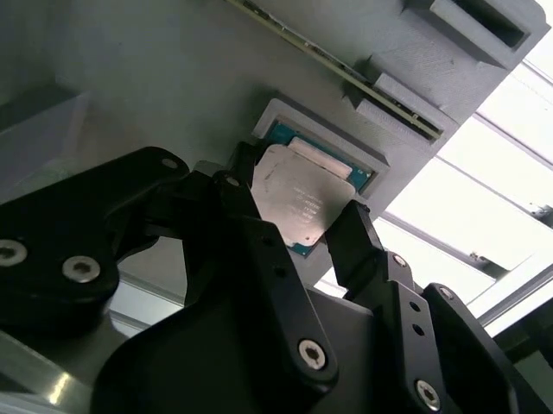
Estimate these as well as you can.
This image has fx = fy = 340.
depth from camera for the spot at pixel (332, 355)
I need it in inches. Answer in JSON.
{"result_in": 2.6}
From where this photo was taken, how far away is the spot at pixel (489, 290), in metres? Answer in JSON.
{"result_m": 0.199}
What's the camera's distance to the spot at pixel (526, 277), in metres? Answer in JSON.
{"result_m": 0.192}
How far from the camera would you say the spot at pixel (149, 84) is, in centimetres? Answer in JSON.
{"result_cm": 14.0}
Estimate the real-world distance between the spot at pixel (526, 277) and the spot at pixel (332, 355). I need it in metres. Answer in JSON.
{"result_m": 0.182}
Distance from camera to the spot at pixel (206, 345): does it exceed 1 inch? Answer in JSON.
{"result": true}
